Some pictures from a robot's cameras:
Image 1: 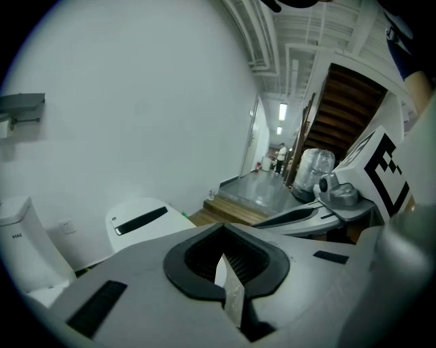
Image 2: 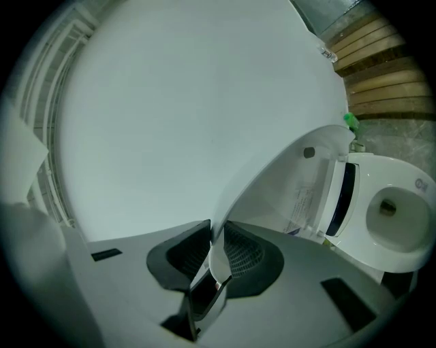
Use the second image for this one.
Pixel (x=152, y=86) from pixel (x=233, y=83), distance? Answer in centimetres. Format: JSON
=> {"value_cm": 34.7}
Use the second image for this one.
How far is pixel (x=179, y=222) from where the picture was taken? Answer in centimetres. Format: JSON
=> {"value_cm": 46.1}
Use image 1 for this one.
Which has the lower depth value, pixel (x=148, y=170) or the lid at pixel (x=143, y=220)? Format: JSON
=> {"value": "lid at pixel (x=143, y=220)"}
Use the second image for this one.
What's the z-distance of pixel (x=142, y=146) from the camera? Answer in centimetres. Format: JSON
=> {"value_cm": 37.8}
